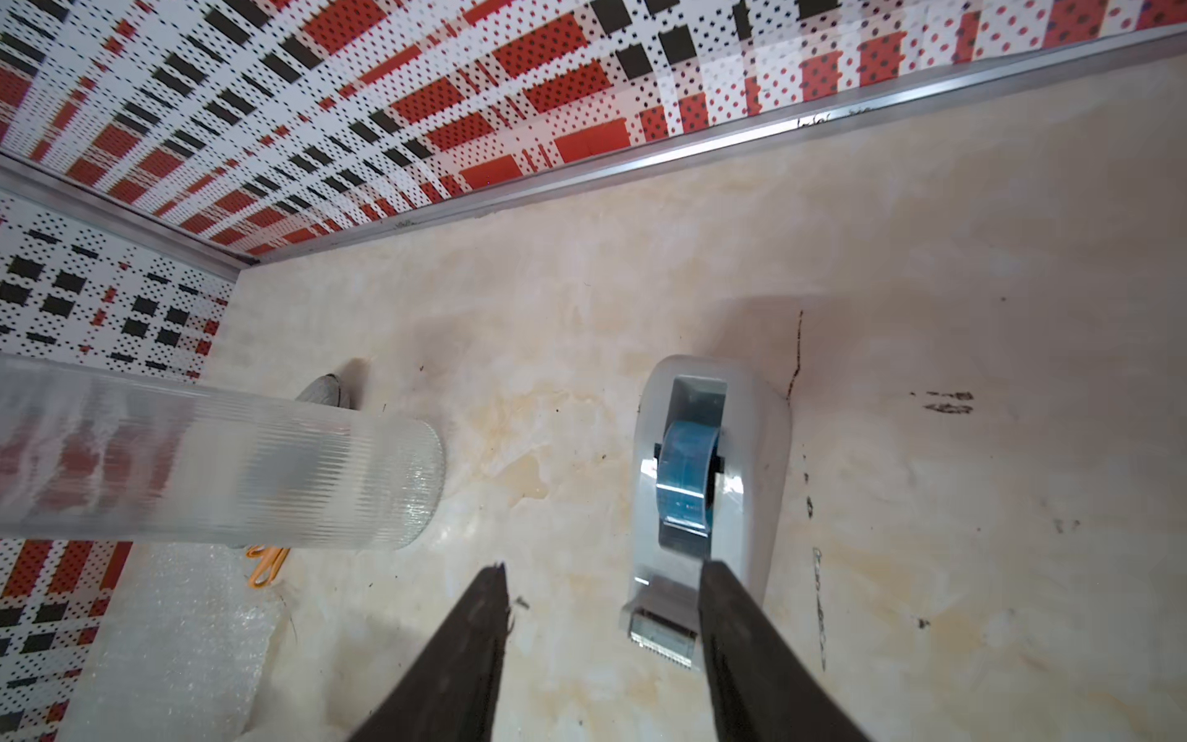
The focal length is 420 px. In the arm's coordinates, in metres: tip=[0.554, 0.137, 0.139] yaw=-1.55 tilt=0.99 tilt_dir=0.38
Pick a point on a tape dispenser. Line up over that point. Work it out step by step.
Tape dispenser: at (706, 462)
Where the gripper would land: (722, 587)
Error right in the image ~ 0.012 m (measured parallel to the ground, though from here the point appears left of the landing spot)
Error up in the image ~ 0.041 m
Image right, in the arm's axes = (cos(yaw), sin(yaw)) = (cos(-1.55), sin(-1.55)) = (0.021, -1.000)
Image up, in the arm's axes = (-sin(yaw), cos(yaw)) = (1.000, 0.021)
Move = error right * image right + error up * image up = 0.012 * (0.021, -1.000) + 0.041 * (1.000, 0.021) = (0.041, -0.011) m
Target = tip + move = (0.554, 0.137) + (0.041, -0.011) = (0.595, 0.126) m
Length of the move = sqrt(0.041**2 + (-0.011)**2) = 0.042 m
Lined up before the move (within 0.02 m)? 0.042 >= 0.02, so no
